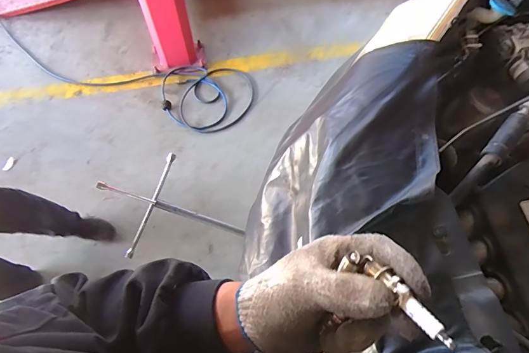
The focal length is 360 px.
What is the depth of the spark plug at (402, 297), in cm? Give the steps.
Opposite edges: (340, 261), (456, 346)
Real span ≈ 9.6 cm
Span in the image = √((456 - 340)² + (346 - 261)²) = 144 px
Depth = focal length · real span / span in the image = 360 · 9.6 / 144 = 24.0 cm
